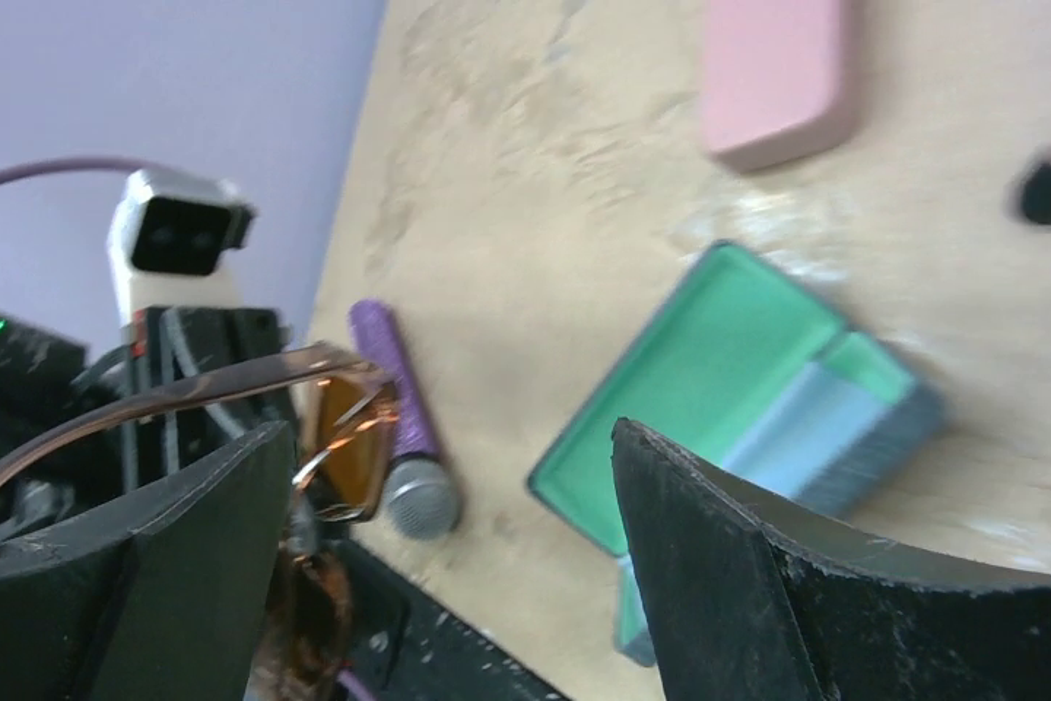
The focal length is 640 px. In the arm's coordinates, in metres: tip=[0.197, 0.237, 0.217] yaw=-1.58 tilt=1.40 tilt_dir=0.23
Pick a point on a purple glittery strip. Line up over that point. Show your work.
Purple glittery strip: pixel (371, 320)
Spot straight below the gripper: (847, 555)
Gap right in the image ≈ -0.323 m
Gap up in the image ≈ 0.241 m
Image right, in the arm's axes = (cos(yaw), sin(yaw)) = (cos(-1.58), sin(-1.58)) = (-0.009, -1.000)
Image up, in the arm's axes = (-sin(yaw), cos(yaw)) = (1.000, -0.009)
Move = gap right × image right + gap up × image up = -0.323 × (-0.009, -1.000) + 0.241 × (1.000, -0.009) = (0.244, 0.321) m
Target = tip + move = (0.197, 0.237) + (0.244, 0.321) = (0.441, 0.558) m
Length of the move = √(0.244² + 0.321²) = 0.403 m
Already lined up (within 0.02 m)? 0.403 ≥ 0.02, so no
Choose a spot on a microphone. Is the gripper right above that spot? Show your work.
Microphone: pixel (422, 492)
Spot straight below the gripper: (847, 555)
Gap right in the image ≈ -0.242 m
Gap up in the image ≈ 0.069 m
Image right, in the arm's axes = (cos(yaw), sin(yaw)) = (cos(-1.58), sin(-1.58)) = (-0.009, -1.000)
Image up, in the arm's axes = (-sin(yaw), cos(yaw)) = (1.000, -0.009)
Move = gap right × image right + gap up × image up = -0.242 × (-0.009, -1.000) + 0.069 × (1.000, -0.009) = (0.071, 0.241) m
Target = tip + move = (0.197, 0.237) + (0.071, 0.241) = (0.268, 0.478) m
Length of the move = √(0.071² + 0.241²) = 0.251 m
Lined up (within 0.02 m)? 0.251 ≥ 0.02, so no
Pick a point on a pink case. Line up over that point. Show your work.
Pink case: pixel (780, 43)
Spot straight below the gripper: (847, 555)
Gap right in the image ≈ 0.050 m (measured in the arm's xy plane; from this camera angle, the point appears left of the landing spot)
Gap up in the image ≈ 0.219 m
Image right, in the arm's axes = (cos(yaw), sin(yaw)) = (cos(-1.58), sin(-1.58)) = (-0.009, -1.000)
Image up, in the arm's axes = (-sin(yaw), cos(yaw)) = (1.000, -0.009)
Move = gap right × image right + gap up × image up = 0.050 × (-0.009, -1.000) + 0.219 × (1.000, -0.009) = (0.219, -0.052) m
Target = tip + move = (0.197, 0.237) + (0.219, -0.052) = (0.416, 0.185) m
Length of the move = √(0.219² + (-0.052)²) = 0.225 m
Already lined up (within 0.02 m)? 0.225 ≥ 0.02, so no
